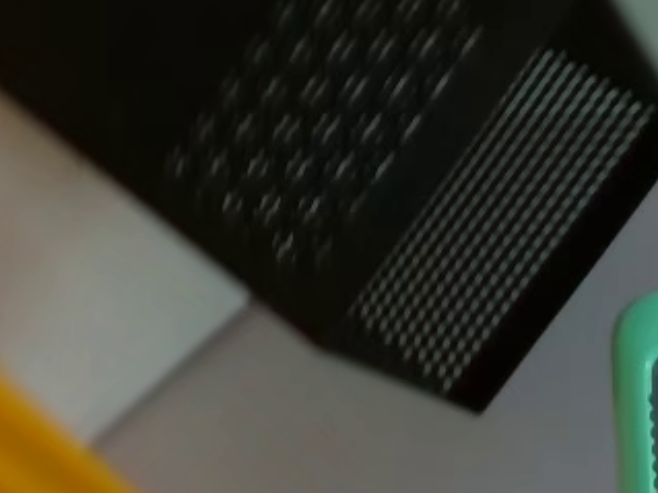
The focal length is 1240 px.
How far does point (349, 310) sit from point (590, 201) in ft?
0.25

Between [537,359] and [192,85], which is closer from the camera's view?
[192,85]

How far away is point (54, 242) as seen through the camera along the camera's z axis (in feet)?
0.98

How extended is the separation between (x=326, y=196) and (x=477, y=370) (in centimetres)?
6.9

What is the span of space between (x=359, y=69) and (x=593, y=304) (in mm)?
178

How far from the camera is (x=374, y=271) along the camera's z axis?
0.19 metres

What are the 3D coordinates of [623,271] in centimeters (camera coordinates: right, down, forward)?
(8.5, 0.7, 35.9)

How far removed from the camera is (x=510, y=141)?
0.787 ft

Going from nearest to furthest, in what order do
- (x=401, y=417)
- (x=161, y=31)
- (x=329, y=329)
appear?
(x=329, y=329) < (x=161, y=31) < (x=401, y=417)

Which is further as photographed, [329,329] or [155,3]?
[155,3]

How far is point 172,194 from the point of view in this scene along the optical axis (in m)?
0.21

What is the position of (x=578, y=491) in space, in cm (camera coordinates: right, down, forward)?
(6.6, 6.5, 32.5)

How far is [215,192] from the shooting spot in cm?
20.5

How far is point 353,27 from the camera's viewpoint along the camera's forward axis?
20.0cm

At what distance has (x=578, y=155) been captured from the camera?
0.795ft

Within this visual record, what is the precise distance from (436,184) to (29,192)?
127 millimetres

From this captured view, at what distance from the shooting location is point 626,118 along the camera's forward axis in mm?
239

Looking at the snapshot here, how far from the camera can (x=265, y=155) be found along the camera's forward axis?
0.20 meters

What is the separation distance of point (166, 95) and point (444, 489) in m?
0.16

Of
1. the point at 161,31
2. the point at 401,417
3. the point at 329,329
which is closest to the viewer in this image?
the point at 329,329

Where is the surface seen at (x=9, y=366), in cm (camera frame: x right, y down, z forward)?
(-7.8, 3.0, 31.1)

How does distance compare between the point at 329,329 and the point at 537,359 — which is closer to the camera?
the point at 329,329

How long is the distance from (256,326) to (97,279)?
6.8 centimetres
